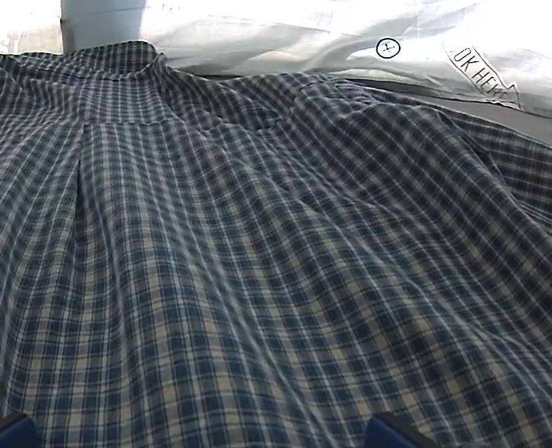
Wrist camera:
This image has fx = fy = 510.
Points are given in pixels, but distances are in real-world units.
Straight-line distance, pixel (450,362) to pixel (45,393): 139 mm.
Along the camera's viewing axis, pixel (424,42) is 543 mm out.
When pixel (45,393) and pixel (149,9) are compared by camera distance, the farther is pixel (149,9).
